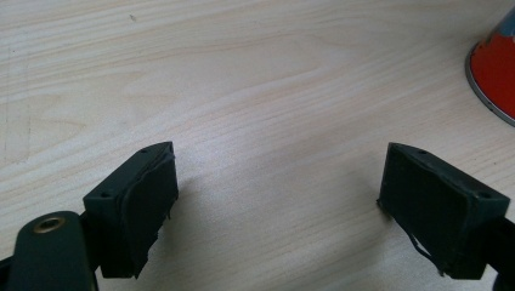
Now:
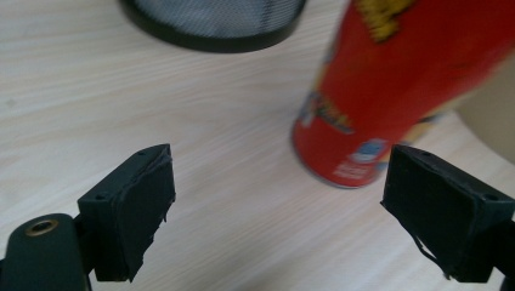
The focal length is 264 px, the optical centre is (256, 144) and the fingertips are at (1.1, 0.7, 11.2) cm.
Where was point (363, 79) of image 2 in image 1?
out of view
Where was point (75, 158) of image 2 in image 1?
[200, 77]
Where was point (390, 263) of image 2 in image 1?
out of view
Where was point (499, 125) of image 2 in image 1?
out of view
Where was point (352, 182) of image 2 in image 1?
out of view
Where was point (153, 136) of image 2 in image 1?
[284, 59]
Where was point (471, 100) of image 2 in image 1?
out of view
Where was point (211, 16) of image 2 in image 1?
out of view
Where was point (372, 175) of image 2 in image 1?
out of view
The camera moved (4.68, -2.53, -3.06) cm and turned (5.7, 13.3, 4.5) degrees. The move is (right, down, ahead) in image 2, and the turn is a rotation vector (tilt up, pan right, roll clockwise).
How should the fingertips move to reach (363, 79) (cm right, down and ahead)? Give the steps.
Match in image 1: out of view, so can't triangulate
Depth ≈ 11.5 cm
Right of the camera = (x - centre x) * depth / focal length = (363 - 256) * 11.5 / 264 = 4.7 cm
Down from the camera = (y - centre y) * depth / focal length = (79 - 144) * 11.5 / 264 = -2.8 cm
From the fingertips = (right, down, depth) - fingertips = (4.7, -2.8, 11.5) - (1.1, 0.7, 11.2) = (3.6, -3.5, 0.3) cm
Between the fingers? no
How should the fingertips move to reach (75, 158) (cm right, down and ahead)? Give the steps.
Match in image 1: (200, 77)
Lens distortion: small
With the camera's turn undone = (200, 77) rotated by (-5.7, -13.3, -4.5) degrees = (129, 107)
Shift in x = 129 - 75 = 54 px
Pixels from centre = 129 - 256 = -127 px
Depth = (focal length * move right - pixels from centre * move ahead) / shift = (264 * 4.68 - (-127) * (-3.06)) / 54 = (1235.52 - 388.62) / 54 = 846.9 / 54 = 15.7 cm
Right of the camera = (x - centre x) * depth / focal length = (75 - 256) * 15.7 / 264 = -10.8 cm
Down from the camera = (y - centre y) * depth / focal length = (158 - 144) * 15.7 / 264 = 0.8 cm
From the fingertips = (right, down, depth) - fingertips = (-10.8, 0.8, 15.7) - (1.1, 0.7, 11.2) = (-11.9, 0.1, 4.5) cm
Between the fingers? no
